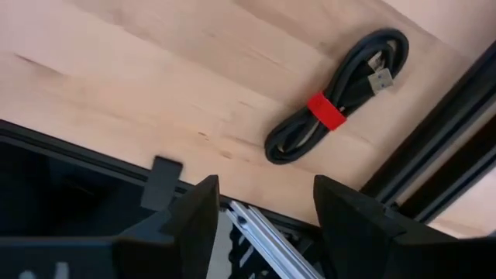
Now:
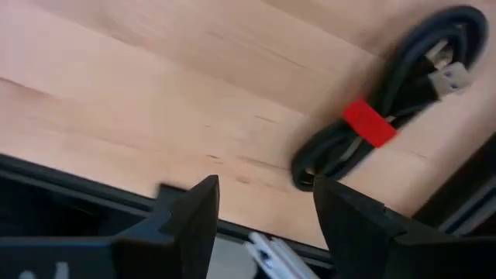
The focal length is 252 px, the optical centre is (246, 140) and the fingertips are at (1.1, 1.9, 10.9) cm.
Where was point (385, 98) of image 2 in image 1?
[335, 92]
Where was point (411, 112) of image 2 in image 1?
[356, 104]
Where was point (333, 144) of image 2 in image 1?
[298, 126]
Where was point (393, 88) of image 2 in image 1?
[341, 85]
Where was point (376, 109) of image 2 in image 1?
[330, 100]
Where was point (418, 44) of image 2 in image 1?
[361, 53]
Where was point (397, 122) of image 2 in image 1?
[346, 111]
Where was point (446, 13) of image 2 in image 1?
[381, 33]
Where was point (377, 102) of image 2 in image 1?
[330, 95]
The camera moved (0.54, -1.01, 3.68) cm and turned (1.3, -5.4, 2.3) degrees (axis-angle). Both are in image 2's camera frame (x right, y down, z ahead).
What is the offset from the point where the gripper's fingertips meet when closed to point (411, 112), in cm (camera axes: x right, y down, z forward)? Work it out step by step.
Match in image 1: (356, 104)
Lens distortion: small
Without the rotation = (356, 104) rotated by (-1.3, 5.4, -2.3) degrees = (384, 103)
Parallax in x = 384 - 411 = -27 px
Pixels from centre = 384 - 246 = 138 px
Depth = (focal length · move right - pixels from centre · move ahead) / parallax = (252 · 0.54 - 138 · 3.68) / (-27) = (136.08 - 507.84) / (-27) = -371.76 / (-27) = 13.8 cm
Right of the camera ≈ 9.2 cm
Down from the camera ≈ -1.6 cm
From the fingertips = (right, down, depth) - fingertips = (9.2, -1.6, 13.8) - (1.1, 1.9, 10.9) = (8.1, -3.5, 2.9) cm
Between the fingers? no
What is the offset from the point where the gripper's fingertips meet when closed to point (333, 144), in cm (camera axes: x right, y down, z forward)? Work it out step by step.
Match in image 1: (298, 126)
Lens distortion: small
Without the rotation = (298, 126) rotated by (-1.3, 5.4, -2.3) degrees = (323, 129)
Parallax in y = 129 - 144 = -15 px
Pixels from centre = 129 - 140 = -11 px
Depth = (focal length · move down - pixels from centre · move ahead) / parallax = (252 · (-1.01) - (-11) · 3.68) / (-15) = (-254.52 - (-40.48)) / (-15) = -214.04 / (-15) = 14.3 cm
Right of the camera = (x - centre x) · depth / focal length = (333 - 246) · 14.3 / 252 = 4.9 cm
Down from the camera = (y - centre y) · depth / focal length = (144 - 140) · 14.3 / 252 = 0.2 cm
From the fingertips = (right, down, depth) - fingertips = (4.9, 0.2, 14.3) - (1.1, 1.9, 10.9) = (3.8, -1.7, 3.4) cm
Between the fingers? no
